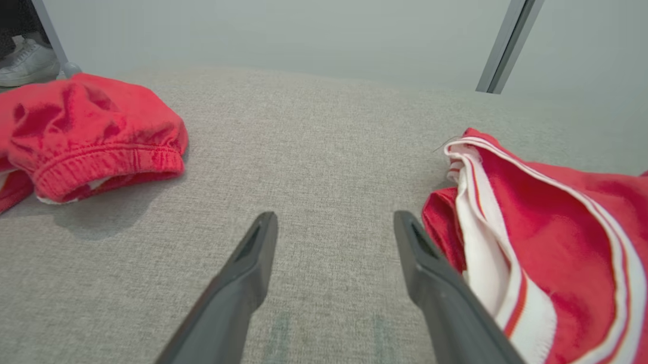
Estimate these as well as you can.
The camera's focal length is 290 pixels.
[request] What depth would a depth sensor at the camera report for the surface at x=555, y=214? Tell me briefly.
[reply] The camera is 14.7 centimetres from the surface at x=555, y=214.
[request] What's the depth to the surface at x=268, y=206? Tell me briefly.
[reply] Around 19.4 centimetres.
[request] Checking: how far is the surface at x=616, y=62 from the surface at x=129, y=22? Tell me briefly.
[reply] Around 107.3 centimetres, point to point.
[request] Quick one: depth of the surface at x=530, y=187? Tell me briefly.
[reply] 15.9 centimetres, roughly.
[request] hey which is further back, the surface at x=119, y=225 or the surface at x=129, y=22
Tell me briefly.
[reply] Looks like the surface at x=129, y=22.
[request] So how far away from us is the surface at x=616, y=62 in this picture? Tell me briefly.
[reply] It's about 59.8 centimetres away.
